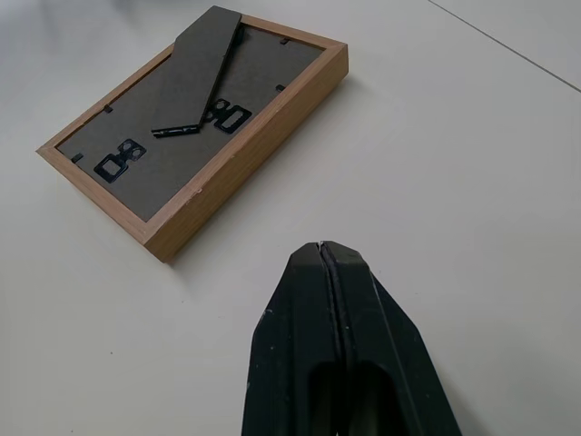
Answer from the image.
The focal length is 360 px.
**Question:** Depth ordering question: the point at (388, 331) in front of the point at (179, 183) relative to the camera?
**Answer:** Yep.

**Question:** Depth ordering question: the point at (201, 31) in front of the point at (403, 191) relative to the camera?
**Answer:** Nope.

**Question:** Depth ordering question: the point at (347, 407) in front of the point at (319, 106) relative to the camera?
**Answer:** Yep.

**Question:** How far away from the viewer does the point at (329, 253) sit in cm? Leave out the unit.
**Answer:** 8.3

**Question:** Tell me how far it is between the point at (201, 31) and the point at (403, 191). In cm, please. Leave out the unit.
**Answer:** 15.9

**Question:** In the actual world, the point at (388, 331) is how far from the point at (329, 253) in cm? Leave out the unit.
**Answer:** 2.5

